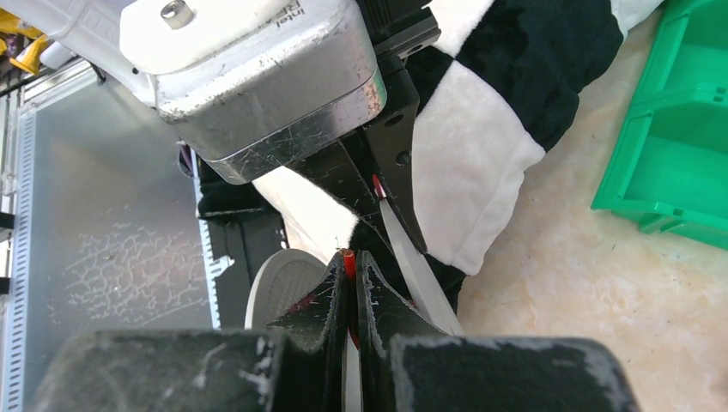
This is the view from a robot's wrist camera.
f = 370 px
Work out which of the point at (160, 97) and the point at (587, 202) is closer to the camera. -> the point at (160, 97)
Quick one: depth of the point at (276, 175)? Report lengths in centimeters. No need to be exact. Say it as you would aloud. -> thirty-six centimetres
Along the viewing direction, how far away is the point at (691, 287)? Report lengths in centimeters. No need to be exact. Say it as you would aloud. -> thirty-six centimetres
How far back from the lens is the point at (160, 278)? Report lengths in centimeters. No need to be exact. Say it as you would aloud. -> fifty-four centimetres
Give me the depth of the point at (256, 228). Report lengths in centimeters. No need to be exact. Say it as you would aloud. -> fifty-two centimetres
